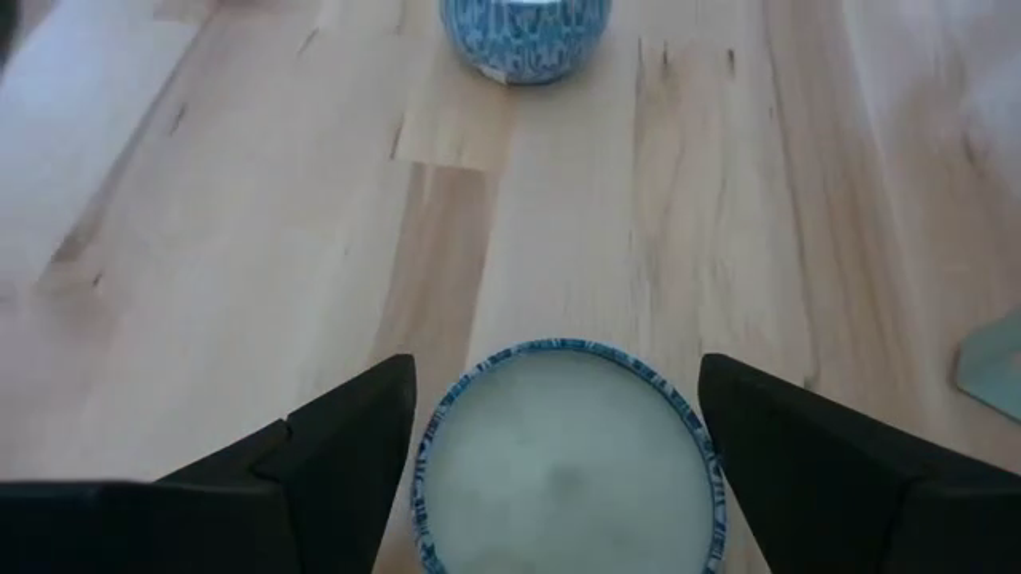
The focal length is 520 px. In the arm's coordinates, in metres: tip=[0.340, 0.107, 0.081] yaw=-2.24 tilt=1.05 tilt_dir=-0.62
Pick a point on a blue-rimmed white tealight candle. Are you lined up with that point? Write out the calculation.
Blue-rimmed white tealight candle: at (562, 464)
Going straight down, the gripper lands at: (561, 390)
Gap right in the image ≈ -0.001 m
Gap up in the image ≈ -0.015 m
Image right, in the arm's axes = (cos(yaw), sin(yaw)) = (cos(-2.24), sin(-2.24)) = (-0.620, -0.784)
Image up, in the arm's axes = (-sin(yaw), cos(yaw)) = (0.784, -0.620)
Move = gap right × image right + gap up × image up = -0.001 × (-0.620, -0.784) + (-0.015) × (0.784, -0.620) = (-0.011, 0.010) m
Target = tip + move = (0.340, 0.107) + (-0.011, 0.010) = (0.329, 0.117) m
Distance to move = √((-0.011)² + 0.010²) = 0.015 m
Lined up (within 0.02 m)? 0.015 < 0.02, so yes
